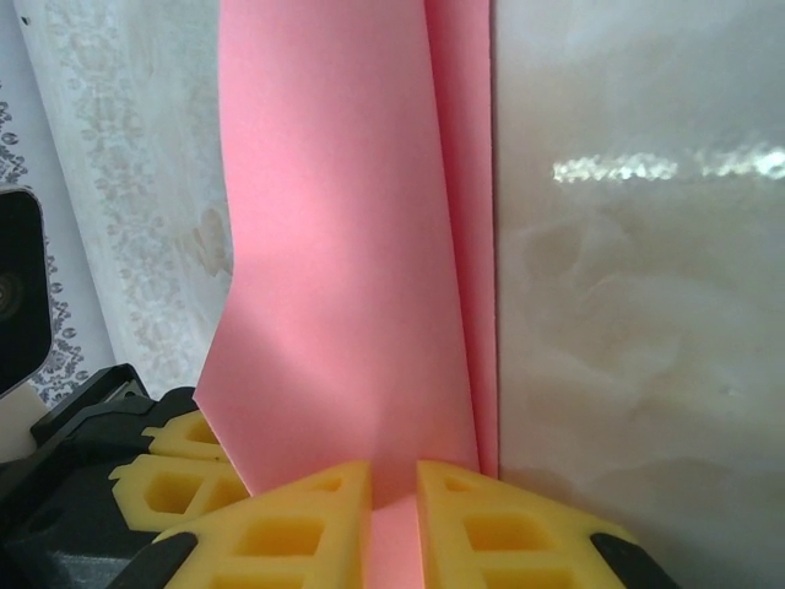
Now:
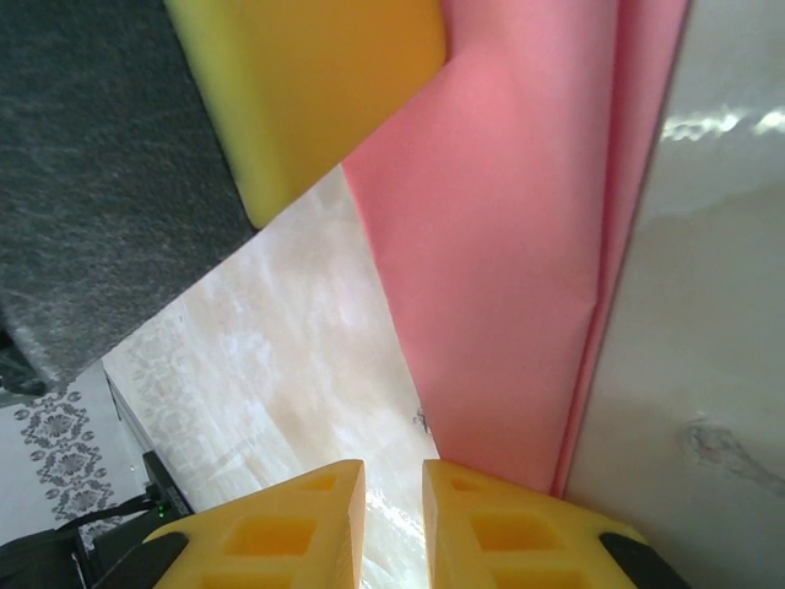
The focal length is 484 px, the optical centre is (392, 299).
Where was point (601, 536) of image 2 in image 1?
on the gripper
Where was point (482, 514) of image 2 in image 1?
on the gripper
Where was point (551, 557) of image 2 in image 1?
on the gripper
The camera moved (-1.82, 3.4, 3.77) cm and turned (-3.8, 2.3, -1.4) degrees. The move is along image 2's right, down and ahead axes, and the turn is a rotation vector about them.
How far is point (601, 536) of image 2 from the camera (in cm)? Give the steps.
In image 1: it moves with the camera, so can't triangulate
Depth ~ 6.2 cm
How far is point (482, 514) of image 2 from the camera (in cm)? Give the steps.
In image 1: it moves with the camera, so can't triangulate
Depth ~ 7.0 cm
